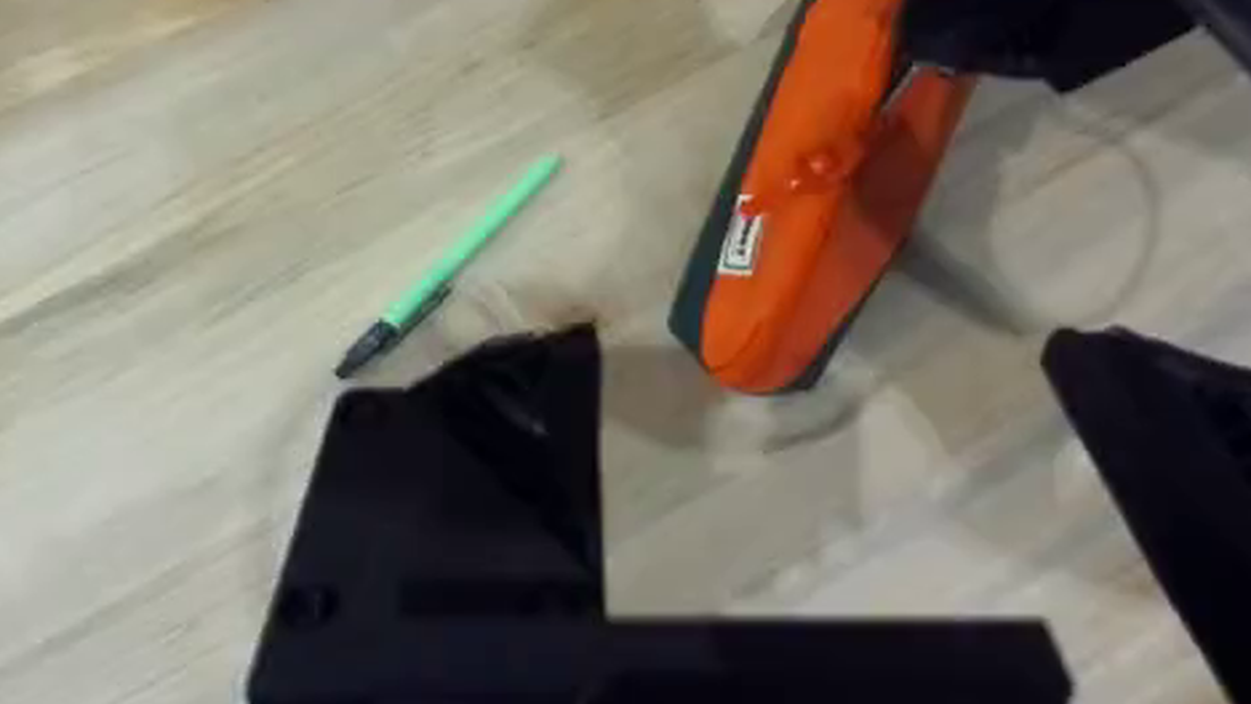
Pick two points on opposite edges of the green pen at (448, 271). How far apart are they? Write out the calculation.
True size ≈ 14.7 cm
Endpoints: (341, 377), (562, 160)
Size in pixels = sqrt((562 - 341)^2 + (377 - 160)^2) = 310 px
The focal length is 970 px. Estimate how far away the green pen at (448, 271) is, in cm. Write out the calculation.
Depth = focal length * true size / size in pixels = 970 * 14.7 / 310 = 46.0 cm
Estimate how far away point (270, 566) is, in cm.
43.8
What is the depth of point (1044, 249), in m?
0.49
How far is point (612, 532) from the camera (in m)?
0.45
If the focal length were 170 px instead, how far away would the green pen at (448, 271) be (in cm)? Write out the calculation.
Depth = focal length * true size / size in pixels = 170 * 14.7 / 310 = 8.1 cm
